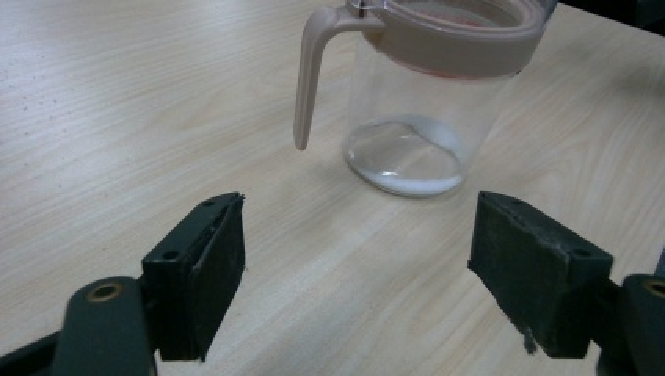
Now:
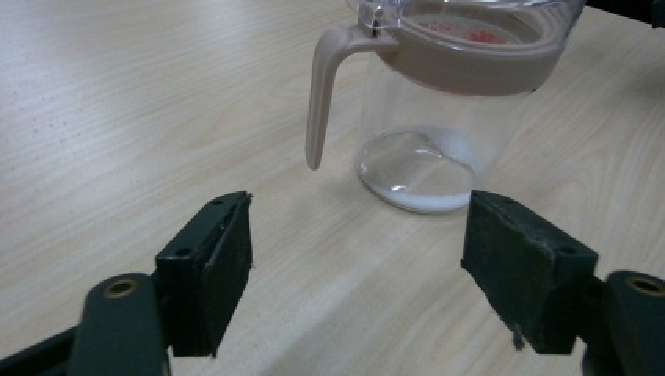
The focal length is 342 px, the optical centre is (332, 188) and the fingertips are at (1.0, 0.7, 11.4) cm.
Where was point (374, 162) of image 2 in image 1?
[361, 148]
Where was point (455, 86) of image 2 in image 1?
[440, 68]
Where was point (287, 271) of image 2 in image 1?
[273, 247]
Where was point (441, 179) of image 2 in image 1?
[426, 164]
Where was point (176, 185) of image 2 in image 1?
[165, 163]
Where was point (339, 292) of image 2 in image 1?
[322, 267]
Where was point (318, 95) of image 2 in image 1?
[306, 73]
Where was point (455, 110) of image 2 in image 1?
[440, 93]
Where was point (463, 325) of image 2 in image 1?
[441, 300]
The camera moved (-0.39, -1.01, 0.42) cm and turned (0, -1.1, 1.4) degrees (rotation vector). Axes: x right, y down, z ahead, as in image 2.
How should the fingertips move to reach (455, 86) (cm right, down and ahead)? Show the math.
Same point in image 1: (440, 68)
Lens distortion: small
Corrected for the turn = (440, 68) rotated by (0, 1.1, -1.4) degrees = (444, 65)
Shift in y = 65 − 86 = -21 px
Pixels from centre = 65 − 188 = -123 px
Depth = (focal length × move down − pixels from centre × move ahead) / shift = (342 × (-1.01) − (-123) × 0.42) / (-21) = (-345.42 − (-51.66)) / (-21) = -293.76 / (-21) = 14.0 cm
Right of the camera = (x − centre x) × depth / focal length = (455 − 332) × 14.0 / 342 = 5.0 cm
Down from the camera = (y − centre y) × depth / focal length = (86 − 188) × 14.0 / 342 = -4.2 cm
Offset = (right, down, depth) − fingertips = (5.0, -4.2, 14.0) − (1.0, 0.7, 11.4) = (4.0, -4.9, 2.6) cm
Would closing now pinch that exact spot? no
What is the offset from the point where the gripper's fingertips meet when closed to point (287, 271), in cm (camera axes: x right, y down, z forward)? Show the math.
Same point in image 1: (273, 247)
Lens distortion: small
Corrected for the turn = (273, 247) rotated by (0, 1.1, -1.4) degrees = (281, 248)
Shift in y = 248 − 271 = -23 px
Pixels from centre = 248 − 188 = 60 px
Depth = (focal length × move down − pixels from centre × move ahead) / shift = (342 × (-1.01) − 60 × 0.42) / (-23) = (-345.42 − 25.2) / (-23) = -370.62 / (-23) = 16.1 cm
Right of the camera = (x − centre x) × depth / focal length = (287 − 332) × 16.1 / 342 = -2.1 cm
Down from the camera = (y − centre y) × depth / focal length = (271 − 188) × 16.1 / 342 = 3.9 cm
Offset = (right, down, depth) − fingertips = (-2.1, 3.9, 16.1) − (1.0, 0.7, 11.4) = (-3.1, 3.2, 4.7) cm
Would closing now pinch that exact spot? no
